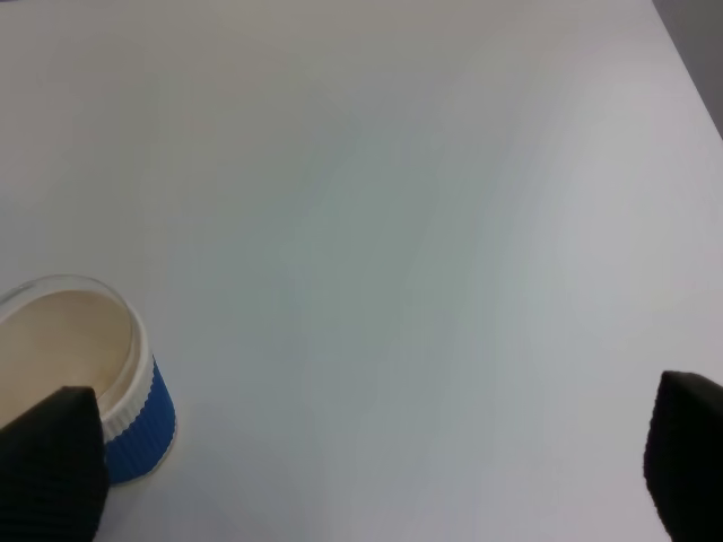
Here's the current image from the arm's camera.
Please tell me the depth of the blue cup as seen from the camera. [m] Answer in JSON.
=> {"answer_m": 0.316}
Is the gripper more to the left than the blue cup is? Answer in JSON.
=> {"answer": false}
